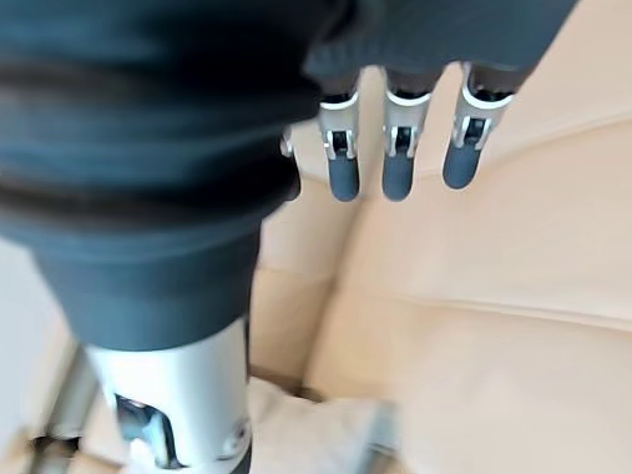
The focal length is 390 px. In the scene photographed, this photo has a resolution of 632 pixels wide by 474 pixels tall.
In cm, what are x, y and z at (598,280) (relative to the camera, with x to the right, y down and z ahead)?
(22.5, 3.4, 30.8)

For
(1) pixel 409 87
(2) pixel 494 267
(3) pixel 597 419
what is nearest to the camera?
(1) pixel 409 87

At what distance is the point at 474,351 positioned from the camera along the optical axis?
0.38 metres

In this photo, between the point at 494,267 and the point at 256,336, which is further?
the point at 256,336

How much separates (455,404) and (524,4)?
0.38 m

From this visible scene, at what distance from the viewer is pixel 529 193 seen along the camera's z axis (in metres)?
0.39

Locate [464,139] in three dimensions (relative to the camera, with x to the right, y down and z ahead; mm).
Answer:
(57, -38, 155)

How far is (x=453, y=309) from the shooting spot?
419 millimetres

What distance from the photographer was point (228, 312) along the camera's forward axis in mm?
70

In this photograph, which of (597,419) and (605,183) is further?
(605,183)

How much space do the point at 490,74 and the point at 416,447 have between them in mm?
390

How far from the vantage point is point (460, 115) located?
5.64 inches

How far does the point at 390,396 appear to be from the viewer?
45.1 centimetres

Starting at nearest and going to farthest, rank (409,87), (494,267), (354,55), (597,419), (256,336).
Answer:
(354,55), (409,87), (597,419), (494,267), (256,336)

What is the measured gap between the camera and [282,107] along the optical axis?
56 mm

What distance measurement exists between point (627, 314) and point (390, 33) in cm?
32.0

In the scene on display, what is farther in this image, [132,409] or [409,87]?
[409,87]

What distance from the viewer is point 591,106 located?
0.37 m

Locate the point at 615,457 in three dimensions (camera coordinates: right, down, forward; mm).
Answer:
(206, 151, 254)

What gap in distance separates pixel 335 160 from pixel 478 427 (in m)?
0.30

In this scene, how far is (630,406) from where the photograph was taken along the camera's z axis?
261 millimetres

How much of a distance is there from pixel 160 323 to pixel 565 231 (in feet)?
1.24

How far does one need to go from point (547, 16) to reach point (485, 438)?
358mm
